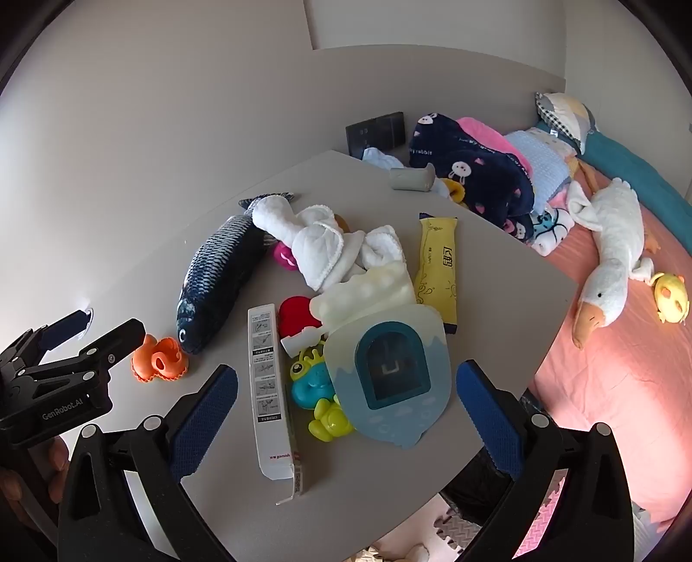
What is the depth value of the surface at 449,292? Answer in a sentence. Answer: The distance between the camera and the surface at 449,292 comes out to 23.4 cm.
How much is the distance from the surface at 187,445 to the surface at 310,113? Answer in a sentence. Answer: As the crow flies, the surface at 187,445 to the surface at 310,113 is 51.6 cm.
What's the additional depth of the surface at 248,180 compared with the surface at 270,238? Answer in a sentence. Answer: The additional distance from the camera to the surface at 248,180, beyond the surface at 270,238, is 13.4 cm.
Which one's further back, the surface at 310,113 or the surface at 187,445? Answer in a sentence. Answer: Comparing the surface at 310,113 with the surface at 187,445, the object at greater depth is the surface at 310,113.
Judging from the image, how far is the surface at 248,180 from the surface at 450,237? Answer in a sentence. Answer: The Euclidean distance from the surface at 248,180 to the surface at 450,237 measures 35.8 cm.
